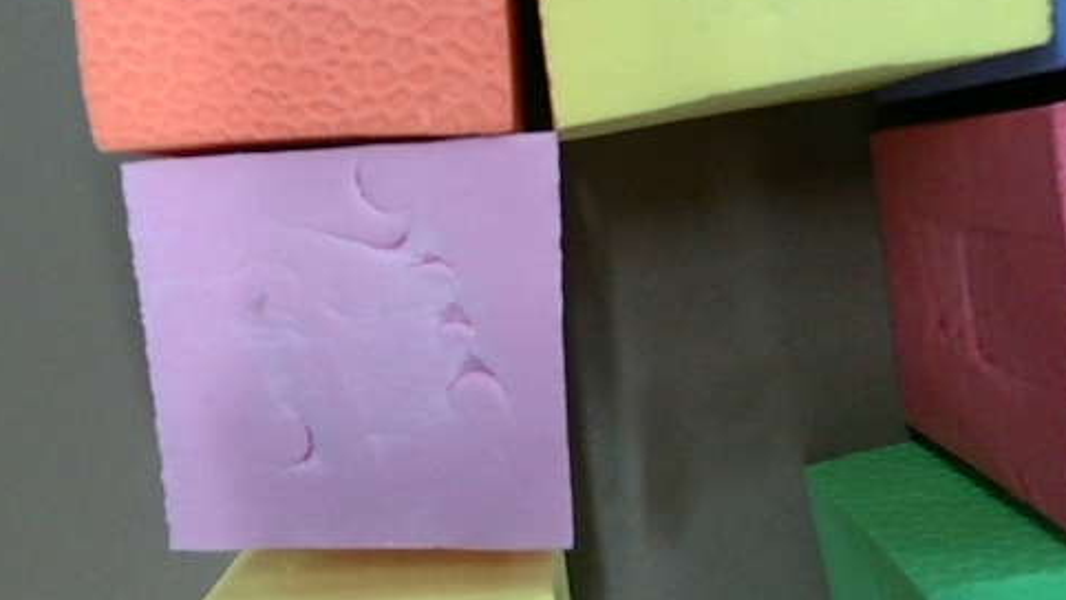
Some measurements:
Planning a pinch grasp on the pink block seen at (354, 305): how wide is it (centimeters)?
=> 6.0 centimeters
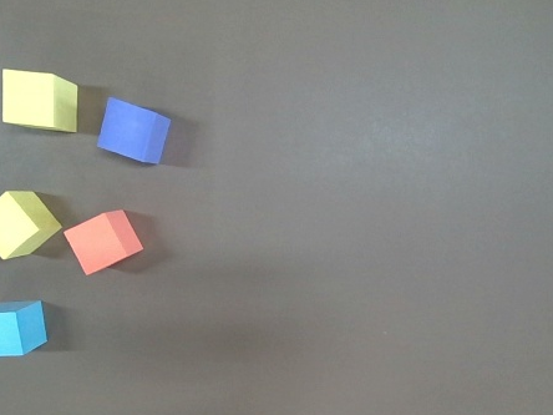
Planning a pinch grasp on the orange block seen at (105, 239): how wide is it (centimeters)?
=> 7.8 centimeters
